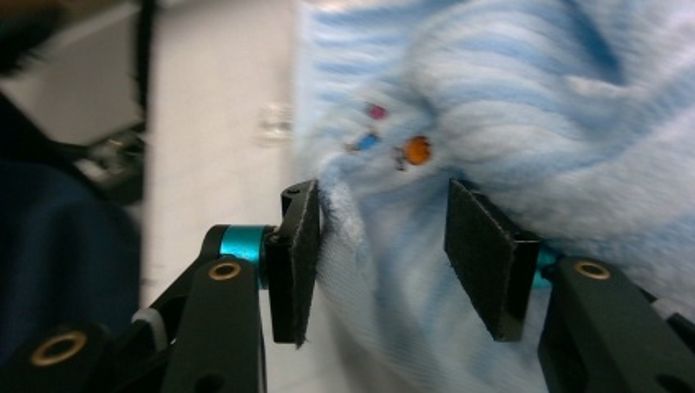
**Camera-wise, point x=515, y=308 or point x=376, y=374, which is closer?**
point x=515, y=308

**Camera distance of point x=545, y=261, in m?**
0.076m

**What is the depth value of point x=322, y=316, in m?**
0.100m

